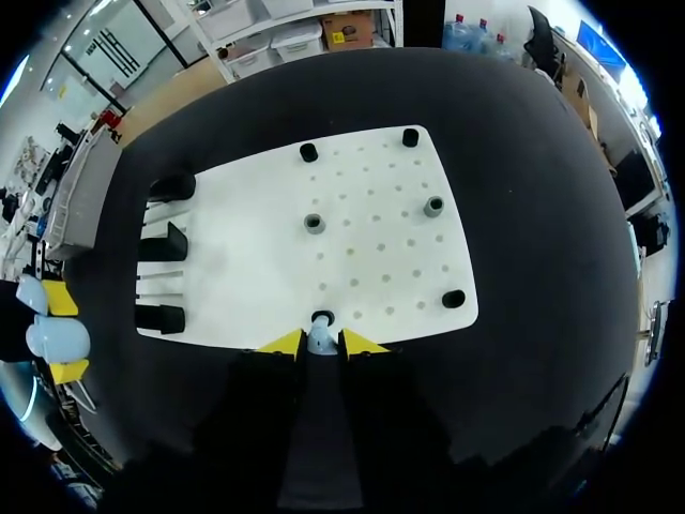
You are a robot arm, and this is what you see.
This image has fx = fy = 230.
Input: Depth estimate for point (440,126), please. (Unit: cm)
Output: 16.3
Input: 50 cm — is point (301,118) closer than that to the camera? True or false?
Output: True.
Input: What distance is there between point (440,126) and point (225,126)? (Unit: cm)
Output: 22.5
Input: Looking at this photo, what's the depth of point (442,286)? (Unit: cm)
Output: 12.9
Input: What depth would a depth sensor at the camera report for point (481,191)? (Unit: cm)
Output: 14.3
